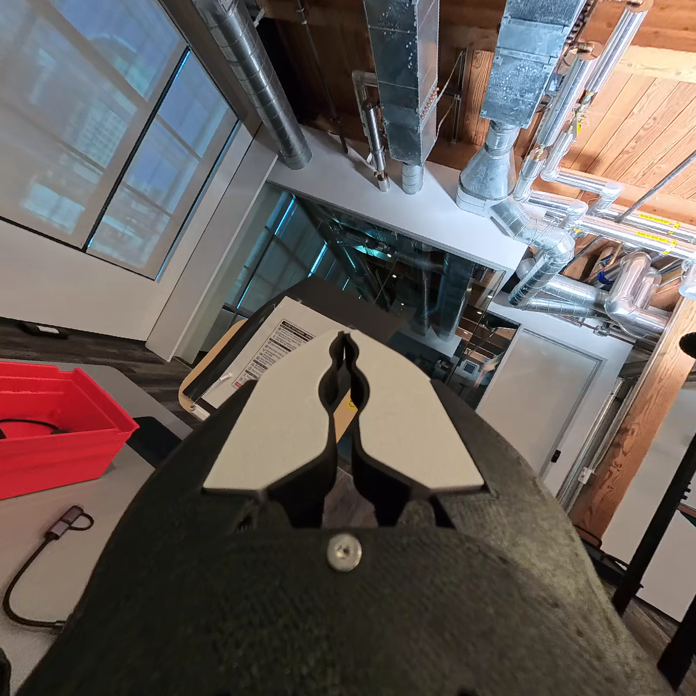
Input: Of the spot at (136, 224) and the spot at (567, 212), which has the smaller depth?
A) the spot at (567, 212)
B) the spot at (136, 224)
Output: A)
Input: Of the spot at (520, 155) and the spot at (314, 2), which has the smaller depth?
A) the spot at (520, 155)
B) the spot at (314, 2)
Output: B)
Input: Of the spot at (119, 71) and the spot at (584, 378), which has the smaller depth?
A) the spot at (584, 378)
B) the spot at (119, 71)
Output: B)
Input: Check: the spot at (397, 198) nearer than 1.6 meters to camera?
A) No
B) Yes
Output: A)
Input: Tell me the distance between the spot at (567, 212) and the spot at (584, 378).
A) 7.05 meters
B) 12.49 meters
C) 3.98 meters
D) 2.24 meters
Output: D)
